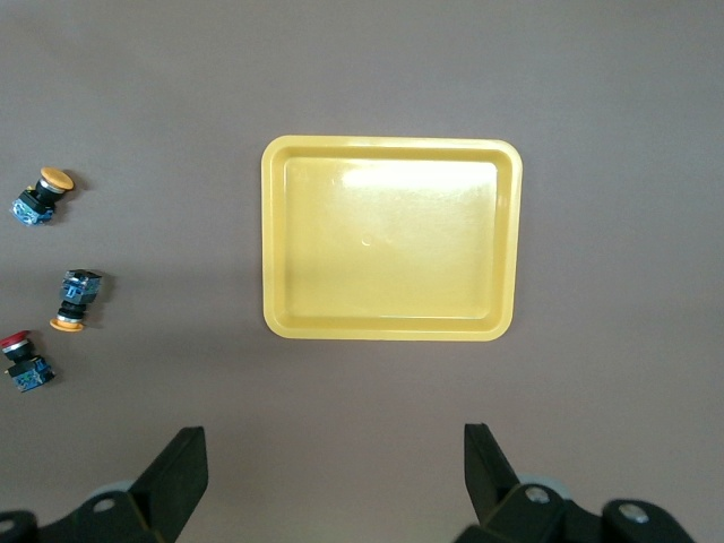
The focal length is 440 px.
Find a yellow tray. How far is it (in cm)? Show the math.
Pixel: (390, 238)
Opposite edges: (262, 236), (517, 241)
Size in pixels = √((517 − 262)² + (241 − 236)²) = 255 px
Real size ≈ 33.3 cm
Depth = focal length × real size / size in pixels = 440 × 33.3 / 255 = 57.5 cm
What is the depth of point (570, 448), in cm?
63.5
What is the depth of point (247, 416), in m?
0.629
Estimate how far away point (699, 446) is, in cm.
63.4
